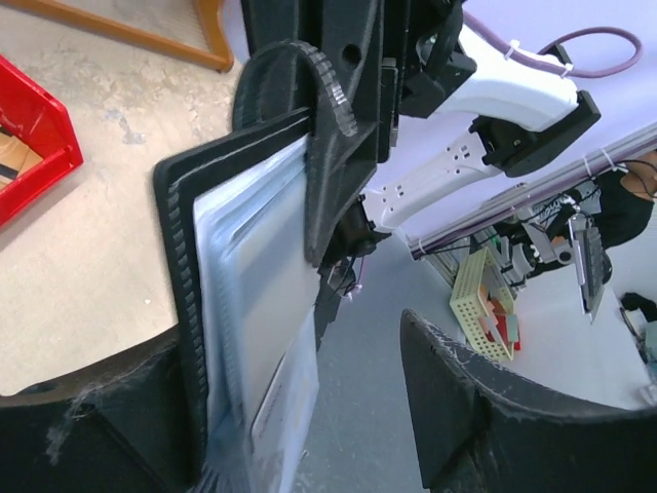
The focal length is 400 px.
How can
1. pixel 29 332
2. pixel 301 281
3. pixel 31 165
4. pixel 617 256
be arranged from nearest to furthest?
pixel 301 281 → pixel 29 332 → pixel 31 165 → pixel 617 256

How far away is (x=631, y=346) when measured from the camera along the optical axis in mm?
2535

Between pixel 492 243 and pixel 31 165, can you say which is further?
pixel 492 243

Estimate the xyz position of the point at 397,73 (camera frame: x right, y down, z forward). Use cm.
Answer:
(3.0, -8.4, 18.9)

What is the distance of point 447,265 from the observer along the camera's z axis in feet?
3.741

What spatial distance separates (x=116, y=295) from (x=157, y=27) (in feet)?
1.552

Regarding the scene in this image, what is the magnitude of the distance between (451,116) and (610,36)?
10.93 inches

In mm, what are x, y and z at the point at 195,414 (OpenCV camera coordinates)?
(-31, 37, 90)

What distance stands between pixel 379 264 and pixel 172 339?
77.1 cm

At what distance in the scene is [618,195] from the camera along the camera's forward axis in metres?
1.491

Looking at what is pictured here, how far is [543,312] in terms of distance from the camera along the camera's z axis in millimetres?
3093

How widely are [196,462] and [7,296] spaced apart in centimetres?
37.5

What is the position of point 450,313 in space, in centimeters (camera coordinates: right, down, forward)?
(29.9, 16.3, 102.4)

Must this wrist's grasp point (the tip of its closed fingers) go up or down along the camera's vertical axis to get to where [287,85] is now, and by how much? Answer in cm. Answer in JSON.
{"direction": "up", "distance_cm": 8.8}

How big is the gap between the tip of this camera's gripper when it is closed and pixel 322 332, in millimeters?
509

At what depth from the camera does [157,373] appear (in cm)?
8.9

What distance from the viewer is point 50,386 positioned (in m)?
0.074

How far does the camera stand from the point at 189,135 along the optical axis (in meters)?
0.611

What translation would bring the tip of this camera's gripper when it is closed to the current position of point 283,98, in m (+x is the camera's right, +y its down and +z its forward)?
(-0.011, -0.083, 0.005)

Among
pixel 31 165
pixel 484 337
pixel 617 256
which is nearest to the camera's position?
pixel 31 165

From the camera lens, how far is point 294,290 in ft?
0.478

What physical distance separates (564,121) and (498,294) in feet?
2.718

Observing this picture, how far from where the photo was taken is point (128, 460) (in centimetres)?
7.8

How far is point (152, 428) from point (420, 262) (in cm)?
96.3

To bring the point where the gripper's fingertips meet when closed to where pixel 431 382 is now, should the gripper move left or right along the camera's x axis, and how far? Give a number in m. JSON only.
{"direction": "right", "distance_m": 0.034}

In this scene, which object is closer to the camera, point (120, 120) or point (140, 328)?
point (140, 328)

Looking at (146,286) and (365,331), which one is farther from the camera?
(365,331)
